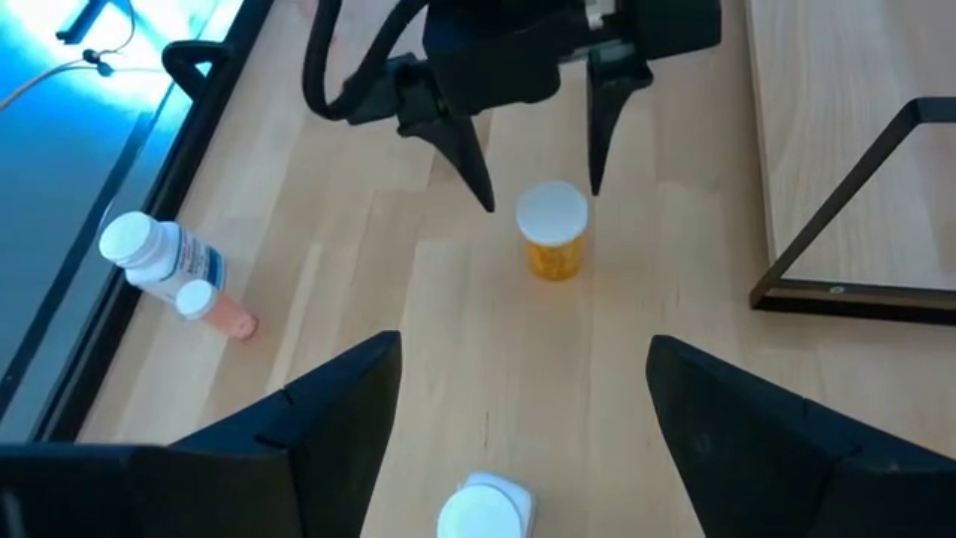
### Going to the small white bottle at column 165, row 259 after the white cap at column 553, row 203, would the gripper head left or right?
left

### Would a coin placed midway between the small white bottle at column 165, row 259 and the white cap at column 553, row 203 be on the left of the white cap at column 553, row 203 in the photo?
yes

